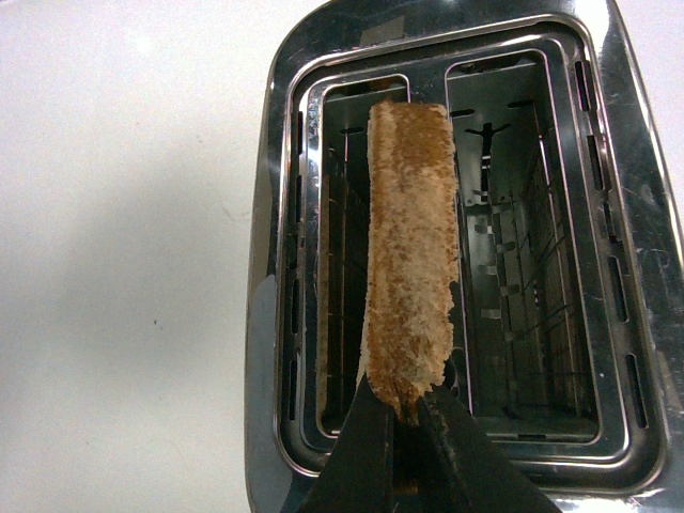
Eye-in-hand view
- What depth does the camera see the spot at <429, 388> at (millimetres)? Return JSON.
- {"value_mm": 82}
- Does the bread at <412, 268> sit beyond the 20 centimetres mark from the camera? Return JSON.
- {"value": false}
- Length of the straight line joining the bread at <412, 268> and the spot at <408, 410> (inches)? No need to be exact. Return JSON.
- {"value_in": 1}
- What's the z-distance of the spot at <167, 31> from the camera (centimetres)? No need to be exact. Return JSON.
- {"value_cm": 50}
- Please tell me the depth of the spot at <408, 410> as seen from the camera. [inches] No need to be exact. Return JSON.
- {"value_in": 3}
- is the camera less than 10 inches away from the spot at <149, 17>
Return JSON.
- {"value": false}
